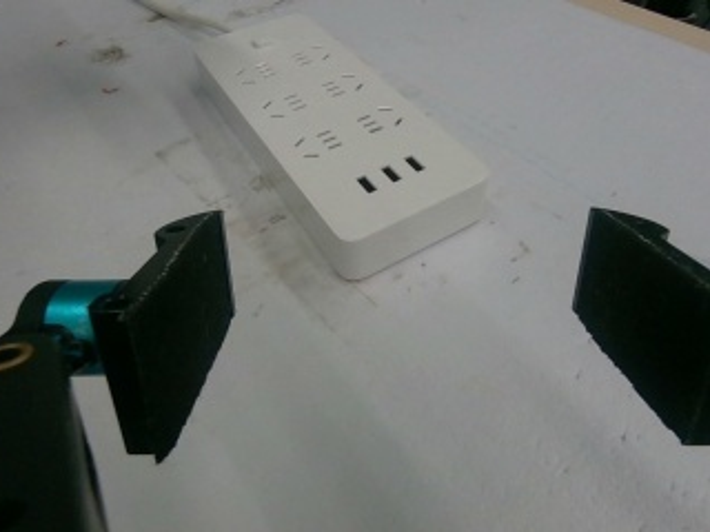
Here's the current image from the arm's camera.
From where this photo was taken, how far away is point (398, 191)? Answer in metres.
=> 0.228 meters.
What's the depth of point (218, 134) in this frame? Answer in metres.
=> 0.313 meters.
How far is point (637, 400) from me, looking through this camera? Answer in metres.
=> 0.190 meters.
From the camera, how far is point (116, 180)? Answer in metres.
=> 0.288 meters.
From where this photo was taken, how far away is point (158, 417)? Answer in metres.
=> 0.078 meters.
